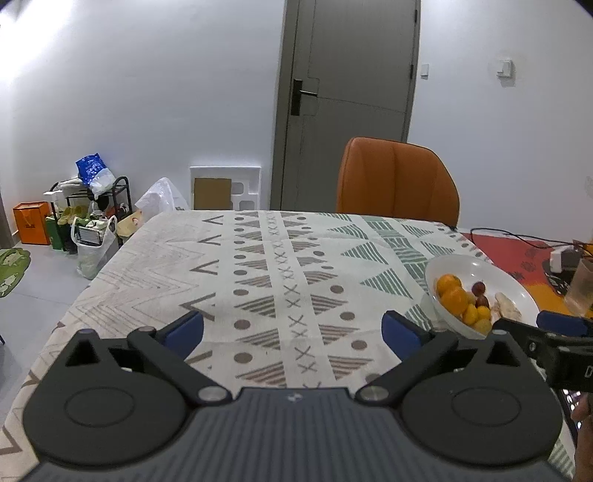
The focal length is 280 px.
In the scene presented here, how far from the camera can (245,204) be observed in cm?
177.8

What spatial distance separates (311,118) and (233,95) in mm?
506

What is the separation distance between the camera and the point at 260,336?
0.289m

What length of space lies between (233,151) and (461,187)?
4.409ft

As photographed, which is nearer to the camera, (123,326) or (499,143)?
(123,326)

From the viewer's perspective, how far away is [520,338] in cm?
12.5

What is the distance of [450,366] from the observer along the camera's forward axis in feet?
0.258

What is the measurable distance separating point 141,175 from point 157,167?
140mm

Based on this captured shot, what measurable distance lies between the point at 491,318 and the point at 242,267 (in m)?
0.362

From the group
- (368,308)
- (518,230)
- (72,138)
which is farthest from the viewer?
(72,138)

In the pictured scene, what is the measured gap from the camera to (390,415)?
0.165ft

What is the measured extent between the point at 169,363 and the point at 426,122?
5.951ft

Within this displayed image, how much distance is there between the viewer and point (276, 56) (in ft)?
4.499

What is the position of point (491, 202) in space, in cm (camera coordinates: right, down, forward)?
(87.8, -19.9, 98.9)

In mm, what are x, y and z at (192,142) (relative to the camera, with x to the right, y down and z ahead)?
(-641, -663, 1570)

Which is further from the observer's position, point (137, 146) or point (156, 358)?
point (137, 146)

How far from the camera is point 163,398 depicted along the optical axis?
0.053 meters

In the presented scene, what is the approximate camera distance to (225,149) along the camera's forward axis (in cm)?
162.5

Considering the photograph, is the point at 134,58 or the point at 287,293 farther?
the point at 134,58

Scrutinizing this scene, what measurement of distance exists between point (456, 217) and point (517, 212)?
33.4cm

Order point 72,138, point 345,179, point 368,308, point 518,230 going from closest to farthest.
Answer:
point 368,308 → point 345,179 → point 518,230 → point 72,138

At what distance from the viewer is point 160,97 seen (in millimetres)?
1396

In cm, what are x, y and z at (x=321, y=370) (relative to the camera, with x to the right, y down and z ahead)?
(2.6, 12.2, 25.3)
